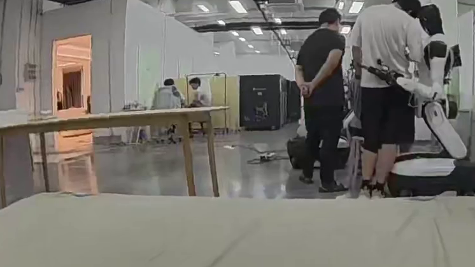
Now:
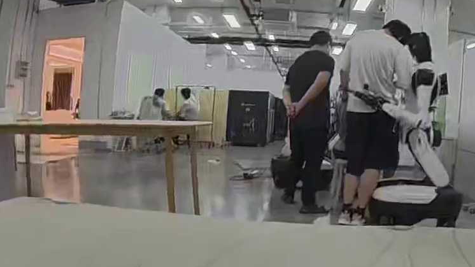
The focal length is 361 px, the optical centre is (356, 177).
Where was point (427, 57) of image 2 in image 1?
[438, 29]
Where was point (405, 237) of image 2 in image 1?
[429, 208]
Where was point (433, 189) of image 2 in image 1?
[451, 161]
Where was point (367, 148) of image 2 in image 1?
[383, 123]
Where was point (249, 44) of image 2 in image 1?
[257, 28]
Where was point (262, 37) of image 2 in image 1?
[268, 21]
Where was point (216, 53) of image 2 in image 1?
[223, 40]
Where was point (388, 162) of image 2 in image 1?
[404, 137]
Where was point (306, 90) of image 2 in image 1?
[318, 69]
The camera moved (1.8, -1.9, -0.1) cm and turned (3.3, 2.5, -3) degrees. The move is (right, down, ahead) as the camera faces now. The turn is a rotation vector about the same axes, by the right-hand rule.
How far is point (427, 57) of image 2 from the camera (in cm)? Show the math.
Match in image 1: (438, 29)
Lens distortion: too large to triangulate
Depth ~ 268.3 cm
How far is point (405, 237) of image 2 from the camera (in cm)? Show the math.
Match in image 1: (429, 208)
Lens distortion: small
Corrected for the turn = (429, 208) rotated by (-3.3, -2.5, 3) degrees = (411, 232)
Disparity in x = 411 - 405 = 6 px, too small to triangulate
Depth ~ 112.3 cm
